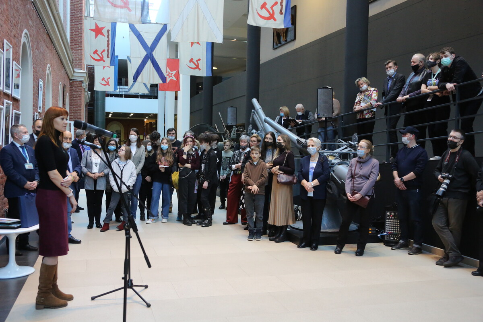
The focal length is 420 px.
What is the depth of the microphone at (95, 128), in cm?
353.1
